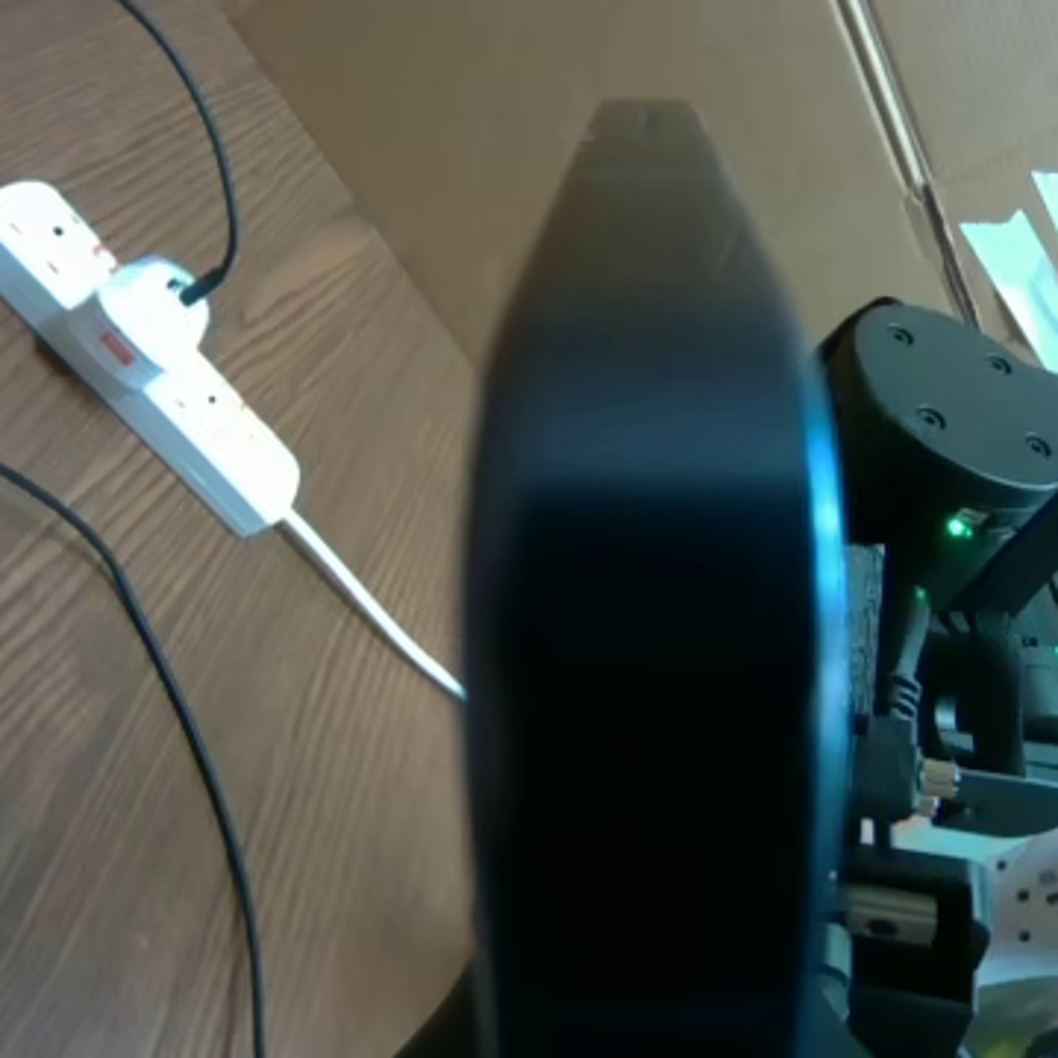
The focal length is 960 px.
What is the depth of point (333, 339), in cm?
71.3
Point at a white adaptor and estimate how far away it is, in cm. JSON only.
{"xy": [104, 310], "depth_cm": 44.6}
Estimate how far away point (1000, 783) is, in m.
0.25
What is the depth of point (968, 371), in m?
0.22
